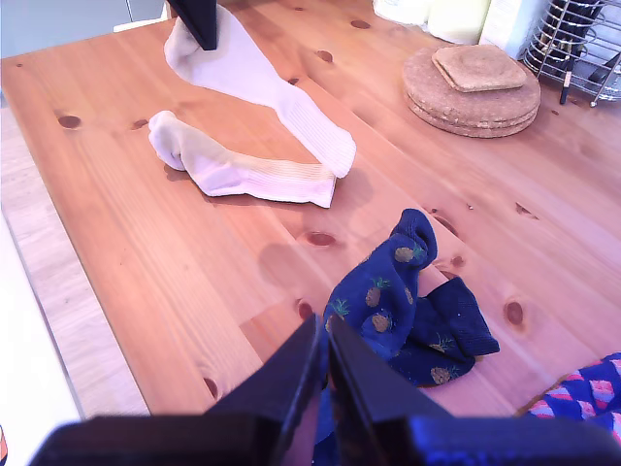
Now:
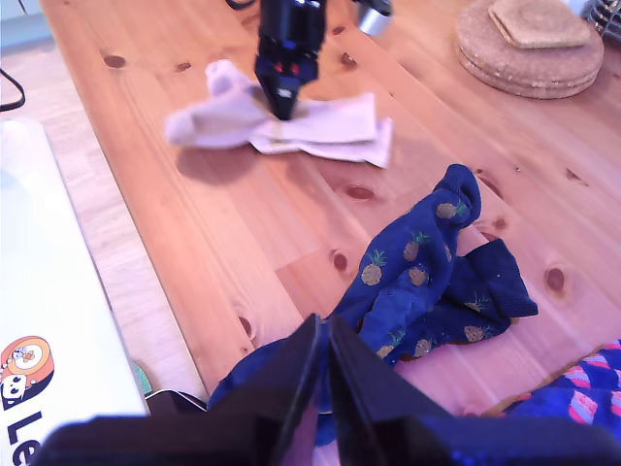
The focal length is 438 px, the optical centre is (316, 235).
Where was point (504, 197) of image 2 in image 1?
[459, 235]
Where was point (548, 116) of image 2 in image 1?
[495, 153]
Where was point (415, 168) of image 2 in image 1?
[373, 211]
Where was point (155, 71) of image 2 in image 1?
[111, 129]
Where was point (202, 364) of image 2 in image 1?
hidden
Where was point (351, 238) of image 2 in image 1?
[315, 285]
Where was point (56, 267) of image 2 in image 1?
[10, 340]
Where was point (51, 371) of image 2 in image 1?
[5, 454]
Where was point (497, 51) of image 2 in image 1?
[442, 96]
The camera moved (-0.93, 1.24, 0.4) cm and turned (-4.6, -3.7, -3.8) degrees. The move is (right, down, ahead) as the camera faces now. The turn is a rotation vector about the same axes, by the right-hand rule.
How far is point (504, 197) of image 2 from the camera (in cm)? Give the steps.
In image 1: (459, 235)
Lens distortion: small
Corrected for the turn = (459, 235) rotated by (4.6, 3.7, 3.8) degrees = (492, 210)
Shift in y = 210 - 197 = 13 px
Pixels from centre = 210 - 235 = -25 px
Depth = (focal length * move down - pixels from centre * move ahead) / shift = (438 * 1.24 - (-25) * 0.4) / 13 = (543.12 - (-10)) / 13 = 553.12 / 13 = 42.5 cm
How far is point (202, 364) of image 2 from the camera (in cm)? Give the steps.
In image 1: hidden, so can't triangulate
Estimated depth ≈ 32.5 cm
